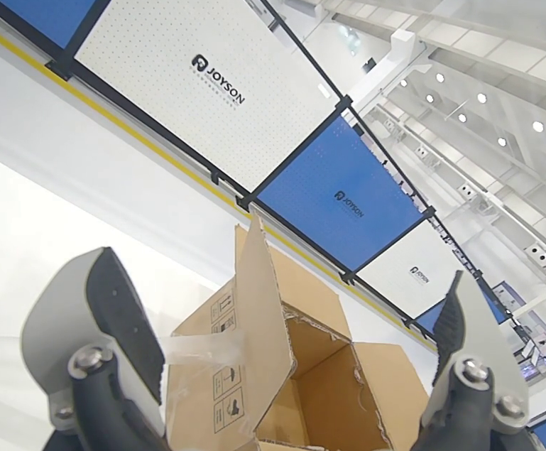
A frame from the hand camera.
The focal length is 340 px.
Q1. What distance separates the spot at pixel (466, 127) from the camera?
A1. 700.0 cm

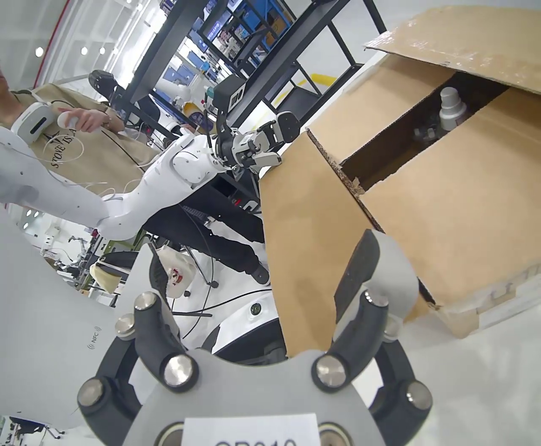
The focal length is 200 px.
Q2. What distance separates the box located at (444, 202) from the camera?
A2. 13.7 cm

